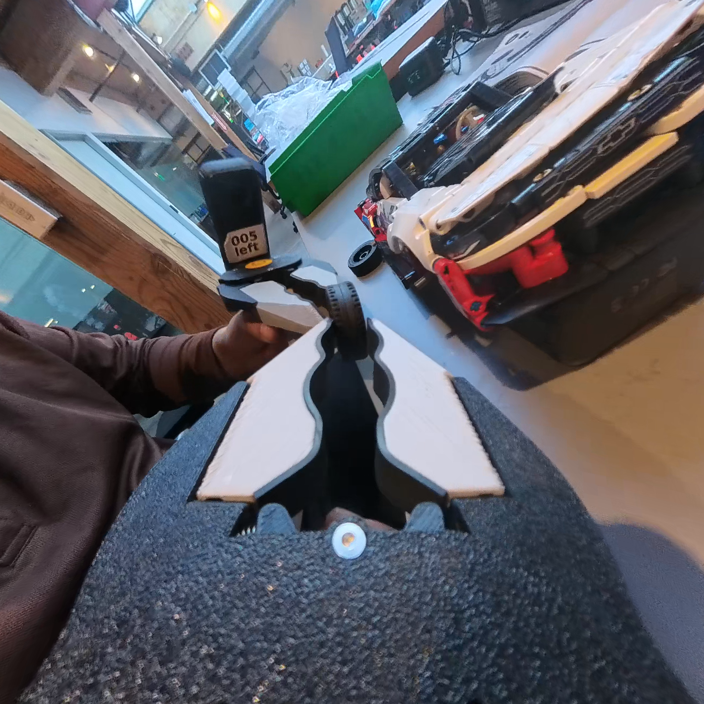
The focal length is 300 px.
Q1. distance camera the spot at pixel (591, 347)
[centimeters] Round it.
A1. approximately 13 cm

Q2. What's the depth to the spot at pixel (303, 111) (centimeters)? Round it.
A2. approximately 83 cm

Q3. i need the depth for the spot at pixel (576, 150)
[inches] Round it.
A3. approximately 4 in

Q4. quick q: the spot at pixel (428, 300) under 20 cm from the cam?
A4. no

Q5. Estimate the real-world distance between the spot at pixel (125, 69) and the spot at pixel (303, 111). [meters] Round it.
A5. approximately 6.56 m

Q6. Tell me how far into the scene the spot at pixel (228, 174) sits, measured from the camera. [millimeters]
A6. approximately 230 mm

